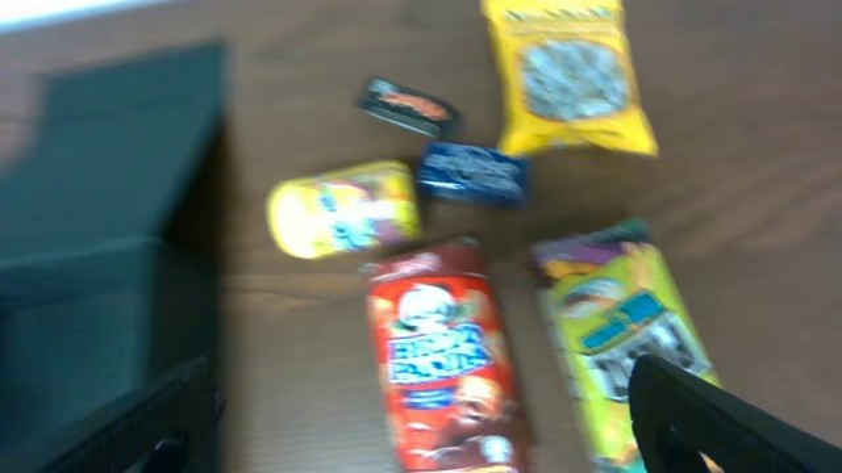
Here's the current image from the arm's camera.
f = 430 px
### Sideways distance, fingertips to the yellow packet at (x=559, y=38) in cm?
right: 11.2 cm

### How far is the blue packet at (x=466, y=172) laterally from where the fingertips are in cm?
right: 3.5 cm

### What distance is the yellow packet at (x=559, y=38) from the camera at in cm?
roughly 34.1 cm

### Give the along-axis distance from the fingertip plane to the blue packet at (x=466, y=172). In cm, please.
roughly 23.4 cm

